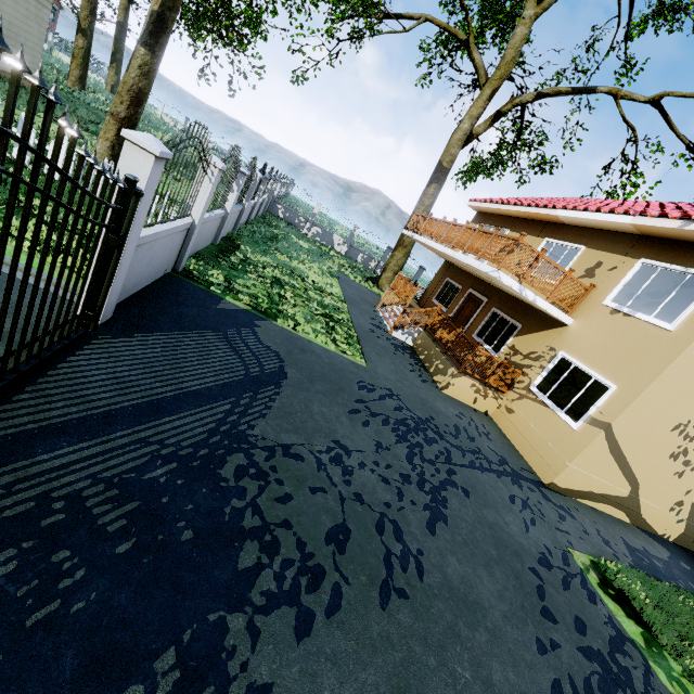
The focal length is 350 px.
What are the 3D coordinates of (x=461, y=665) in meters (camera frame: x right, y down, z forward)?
(1.12, 3.13, 3.41)

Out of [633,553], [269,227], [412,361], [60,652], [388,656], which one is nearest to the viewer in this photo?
[60,652]

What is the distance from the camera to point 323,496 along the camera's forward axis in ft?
14.3

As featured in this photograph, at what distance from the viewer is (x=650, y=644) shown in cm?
538

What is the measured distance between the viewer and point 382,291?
2148 centimetres

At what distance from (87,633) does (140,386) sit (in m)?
2.63

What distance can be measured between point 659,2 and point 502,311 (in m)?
29.4

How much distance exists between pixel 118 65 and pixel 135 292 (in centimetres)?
4612

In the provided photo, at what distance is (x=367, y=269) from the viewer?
26219mm

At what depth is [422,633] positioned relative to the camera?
11.4 feet

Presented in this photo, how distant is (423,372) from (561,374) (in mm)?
3902

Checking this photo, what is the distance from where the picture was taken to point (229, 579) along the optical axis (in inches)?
116

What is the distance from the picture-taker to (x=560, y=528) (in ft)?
23.2

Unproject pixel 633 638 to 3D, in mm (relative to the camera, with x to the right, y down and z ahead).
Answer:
(4381, 4448, 5301)

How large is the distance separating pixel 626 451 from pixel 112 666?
10.4 m

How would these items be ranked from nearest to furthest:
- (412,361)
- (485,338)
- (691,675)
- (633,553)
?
1. (691,675)
2. (633,553)
3. (412,361)
4. (485,338)

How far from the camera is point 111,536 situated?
2.77 metres

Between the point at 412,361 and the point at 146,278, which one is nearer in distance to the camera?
the point at 146,278

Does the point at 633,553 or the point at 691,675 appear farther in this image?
the point at 633,553

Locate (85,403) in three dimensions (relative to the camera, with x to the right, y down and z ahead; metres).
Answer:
(-2.77, 0.60, 3.67)

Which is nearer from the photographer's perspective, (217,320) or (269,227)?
(217,320)

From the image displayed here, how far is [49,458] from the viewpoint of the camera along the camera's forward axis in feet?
9.91

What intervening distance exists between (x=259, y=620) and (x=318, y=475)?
75.3 inches
